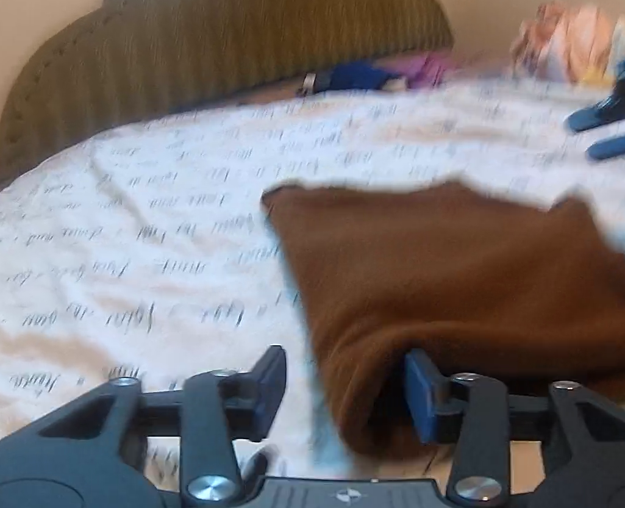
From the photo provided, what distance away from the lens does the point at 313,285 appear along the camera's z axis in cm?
26.8

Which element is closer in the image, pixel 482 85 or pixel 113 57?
pixel 482 85

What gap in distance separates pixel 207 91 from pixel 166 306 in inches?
43.49

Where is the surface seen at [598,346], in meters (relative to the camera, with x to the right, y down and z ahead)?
(0.125, 0.042, 0.169)

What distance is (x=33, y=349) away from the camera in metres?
0.266

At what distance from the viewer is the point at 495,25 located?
1979 mm

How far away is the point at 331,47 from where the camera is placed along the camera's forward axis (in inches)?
61.50

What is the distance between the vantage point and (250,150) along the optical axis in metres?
0.588

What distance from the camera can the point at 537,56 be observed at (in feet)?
3.003

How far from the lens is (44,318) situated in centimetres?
29.5

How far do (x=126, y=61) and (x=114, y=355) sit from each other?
104.2 centimetres

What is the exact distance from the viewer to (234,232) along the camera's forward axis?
39.6 cm

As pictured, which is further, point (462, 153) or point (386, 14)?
point (386, 14)

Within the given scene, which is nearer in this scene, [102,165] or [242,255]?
[242,255]

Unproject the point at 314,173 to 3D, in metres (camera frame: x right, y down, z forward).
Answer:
(0.002, -0.090, 0.506)

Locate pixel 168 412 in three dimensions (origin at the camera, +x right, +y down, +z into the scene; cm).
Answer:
(-3.2, 3.5, 9.2)

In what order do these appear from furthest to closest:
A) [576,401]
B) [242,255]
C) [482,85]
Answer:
[482,85]
[242,255]
[576,401]

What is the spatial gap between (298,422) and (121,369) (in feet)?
0.377

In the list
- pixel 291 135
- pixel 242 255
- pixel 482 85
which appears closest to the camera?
pixel 242 255

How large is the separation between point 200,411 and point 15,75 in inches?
45.42

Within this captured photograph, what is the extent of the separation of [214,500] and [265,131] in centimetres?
62.6

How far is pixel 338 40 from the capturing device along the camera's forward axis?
5.182ft

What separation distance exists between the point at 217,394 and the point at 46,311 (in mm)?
274
